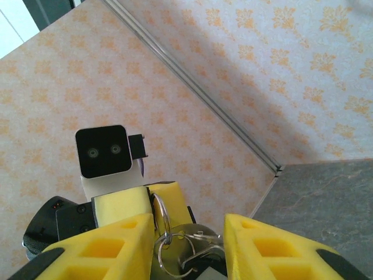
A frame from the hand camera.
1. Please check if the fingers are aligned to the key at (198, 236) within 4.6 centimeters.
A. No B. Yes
B
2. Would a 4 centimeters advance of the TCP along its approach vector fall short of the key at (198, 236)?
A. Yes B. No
B
